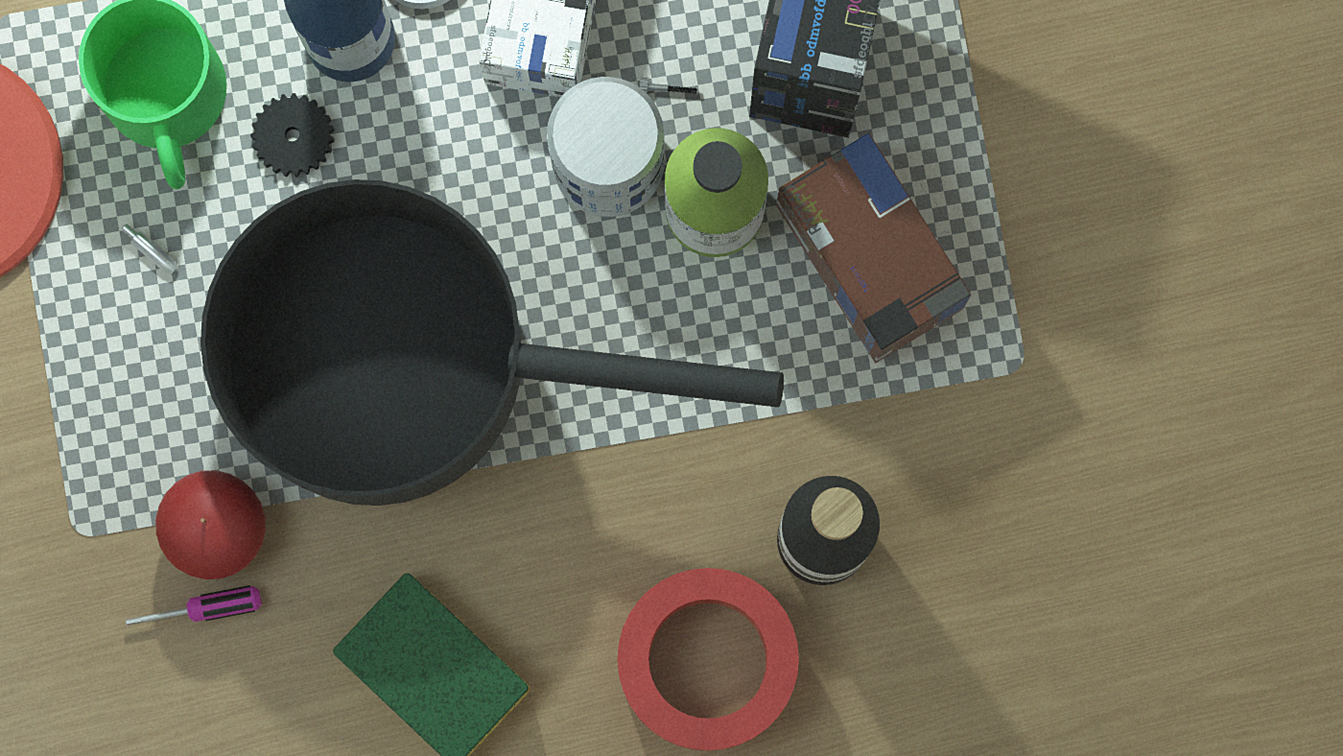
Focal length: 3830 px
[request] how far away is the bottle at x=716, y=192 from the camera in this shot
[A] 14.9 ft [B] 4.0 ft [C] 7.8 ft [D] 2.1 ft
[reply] C
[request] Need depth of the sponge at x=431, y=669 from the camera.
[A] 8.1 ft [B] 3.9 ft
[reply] A
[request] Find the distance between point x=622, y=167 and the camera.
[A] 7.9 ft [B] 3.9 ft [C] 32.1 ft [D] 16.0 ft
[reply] A
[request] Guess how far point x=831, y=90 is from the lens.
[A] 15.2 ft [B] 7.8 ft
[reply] B
